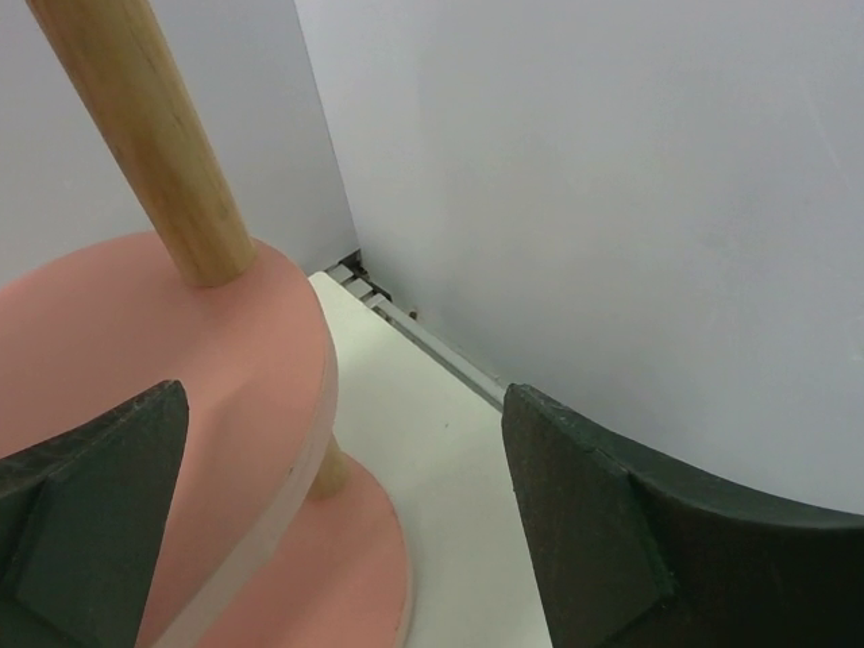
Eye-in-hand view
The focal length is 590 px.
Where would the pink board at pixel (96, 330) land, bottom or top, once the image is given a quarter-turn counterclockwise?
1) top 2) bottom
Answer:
2)
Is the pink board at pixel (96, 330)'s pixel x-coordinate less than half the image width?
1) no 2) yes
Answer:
2)
